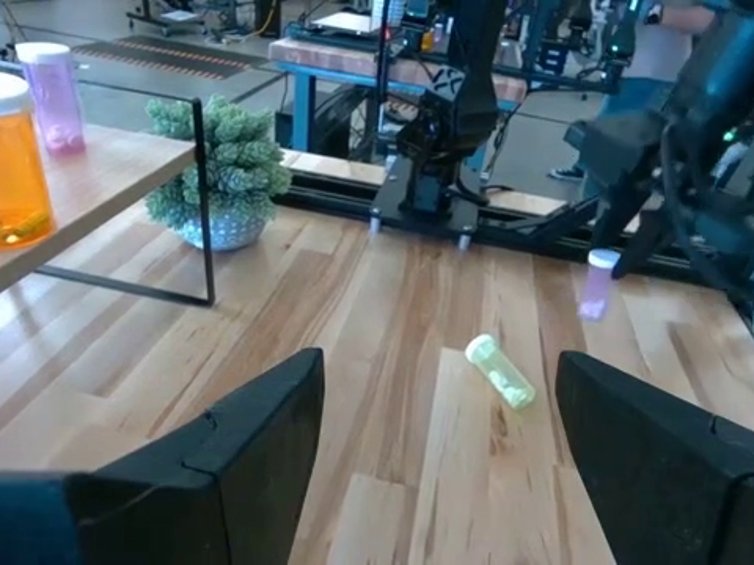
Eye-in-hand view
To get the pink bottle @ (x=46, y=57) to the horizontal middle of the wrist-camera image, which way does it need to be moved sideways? right
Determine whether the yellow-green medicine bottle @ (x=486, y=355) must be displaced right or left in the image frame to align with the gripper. left
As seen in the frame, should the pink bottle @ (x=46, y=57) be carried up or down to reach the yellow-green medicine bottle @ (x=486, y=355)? down
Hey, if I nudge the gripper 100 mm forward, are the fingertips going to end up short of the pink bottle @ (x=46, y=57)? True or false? true
